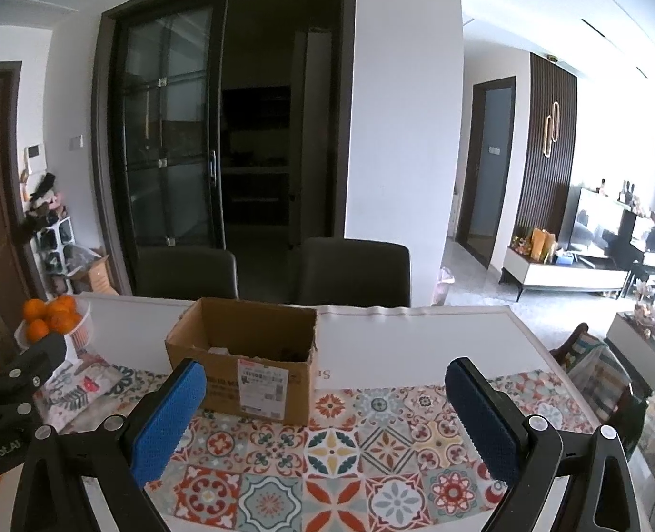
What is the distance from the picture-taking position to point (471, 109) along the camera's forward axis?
9.903ft

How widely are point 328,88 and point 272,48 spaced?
5.371 ft

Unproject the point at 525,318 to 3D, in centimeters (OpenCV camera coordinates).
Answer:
(165.5, 41.9, 202.5)

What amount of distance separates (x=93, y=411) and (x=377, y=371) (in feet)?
1.97

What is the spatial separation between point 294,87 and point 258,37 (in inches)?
64.40

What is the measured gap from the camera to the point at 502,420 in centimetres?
6.7

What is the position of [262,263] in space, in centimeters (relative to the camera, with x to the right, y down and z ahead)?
(-59.5, -2.6, 265.2)

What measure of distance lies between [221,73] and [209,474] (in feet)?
5.66

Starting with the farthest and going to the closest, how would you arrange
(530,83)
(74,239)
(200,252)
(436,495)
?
1. (530,83)
2. (74,239)
3. (200,252)
4. (436,495)

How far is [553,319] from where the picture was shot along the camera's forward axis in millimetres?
1986

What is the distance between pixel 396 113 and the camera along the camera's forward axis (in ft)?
4.35

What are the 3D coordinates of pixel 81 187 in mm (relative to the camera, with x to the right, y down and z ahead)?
(-1609, -539, 1373)

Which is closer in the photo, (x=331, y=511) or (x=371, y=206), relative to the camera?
(x=331, y=511)

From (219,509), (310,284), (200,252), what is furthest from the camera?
(310,284)

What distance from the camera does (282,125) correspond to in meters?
2.94

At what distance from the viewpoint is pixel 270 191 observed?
3267mm

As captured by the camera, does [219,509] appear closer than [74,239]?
Yes

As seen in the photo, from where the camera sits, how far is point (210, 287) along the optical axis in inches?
32.45

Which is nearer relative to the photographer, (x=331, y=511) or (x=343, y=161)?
(x=331, y=511)

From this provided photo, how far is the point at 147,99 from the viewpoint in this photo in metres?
1.30

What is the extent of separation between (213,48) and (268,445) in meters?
1.79

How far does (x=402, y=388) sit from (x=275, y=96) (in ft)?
10.32

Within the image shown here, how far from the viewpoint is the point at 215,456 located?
0.37 m
